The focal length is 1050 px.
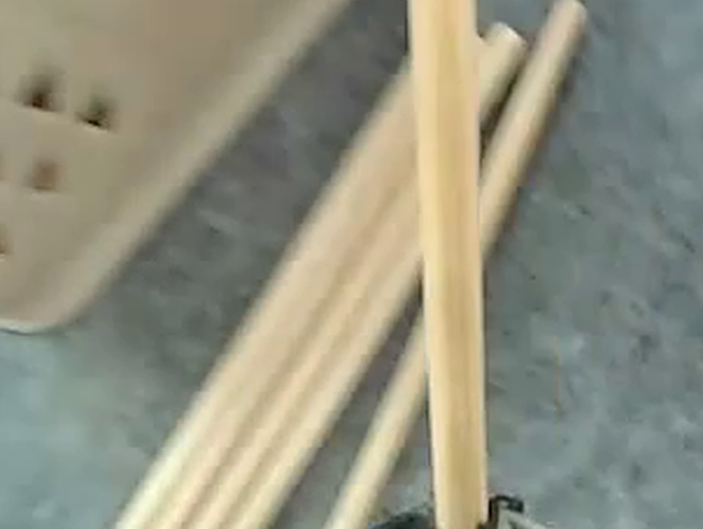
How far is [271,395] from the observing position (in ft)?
0.678

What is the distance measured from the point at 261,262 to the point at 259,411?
0.096 ft

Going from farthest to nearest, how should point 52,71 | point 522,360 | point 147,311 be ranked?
point 147,311 > point 522,360 > point 52,71

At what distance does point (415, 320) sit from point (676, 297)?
0.049 metres

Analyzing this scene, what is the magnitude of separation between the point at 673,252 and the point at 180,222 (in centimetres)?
9.8

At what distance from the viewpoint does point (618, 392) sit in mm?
186

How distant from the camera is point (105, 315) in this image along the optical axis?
0.735 ft

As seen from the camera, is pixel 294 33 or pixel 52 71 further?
pixel 294 33

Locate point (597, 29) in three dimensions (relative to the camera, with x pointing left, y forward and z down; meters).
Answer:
(-0.044, 0.191, -0.042)

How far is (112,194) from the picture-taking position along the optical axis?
8.28 inches

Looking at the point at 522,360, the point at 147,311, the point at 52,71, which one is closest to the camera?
the point at 52,71

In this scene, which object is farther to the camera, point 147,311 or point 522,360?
point 147,311

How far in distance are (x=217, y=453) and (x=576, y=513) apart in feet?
0.234

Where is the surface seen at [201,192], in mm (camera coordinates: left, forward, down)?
(30, 217, -14)

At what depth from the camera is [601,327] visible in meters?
0.188

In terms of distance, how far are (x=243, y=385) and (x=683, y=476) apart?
0.283 ft

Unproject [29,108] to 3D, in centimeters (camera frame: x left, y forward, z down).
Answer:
(4.9, 17.4, -2.4)

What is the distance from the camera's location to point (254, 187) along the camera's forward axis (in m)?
0.213

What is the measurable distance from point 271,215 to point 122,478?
6.3cm

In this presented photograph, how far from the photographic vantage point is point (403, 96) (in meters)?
0.202

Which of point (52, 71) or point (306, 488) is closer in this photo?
point (52, 71)

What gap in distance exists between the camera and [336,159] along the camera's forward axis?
8.16 inches

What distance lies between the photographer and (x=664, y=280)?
0.184 meters
